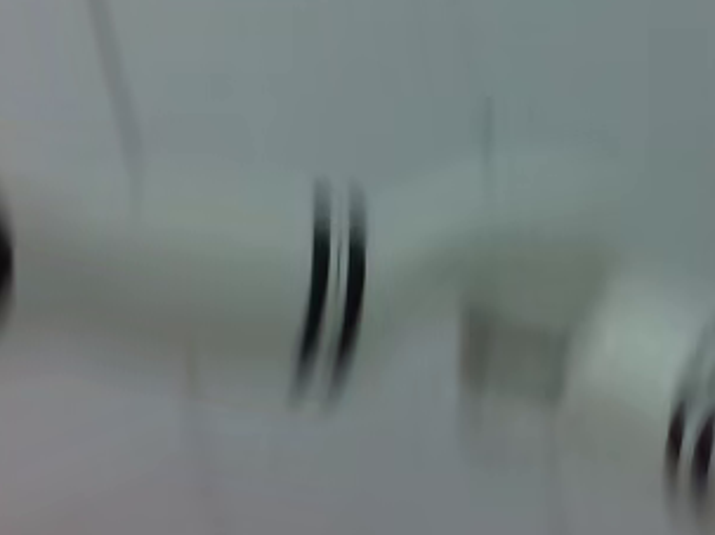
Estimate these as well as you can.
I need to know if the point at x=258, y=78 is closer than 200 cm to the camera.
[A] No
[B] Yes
[B]
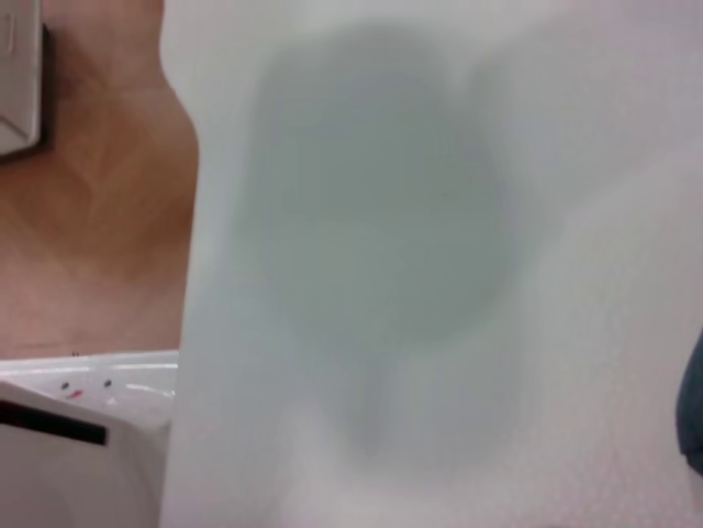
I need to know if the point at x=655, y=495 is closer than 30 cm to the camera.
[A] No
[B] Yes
[B]
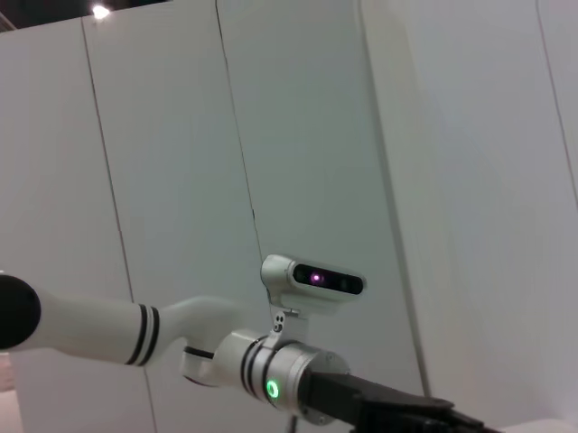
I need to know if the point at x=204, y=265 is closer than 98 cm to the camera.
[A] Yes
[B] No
[B]
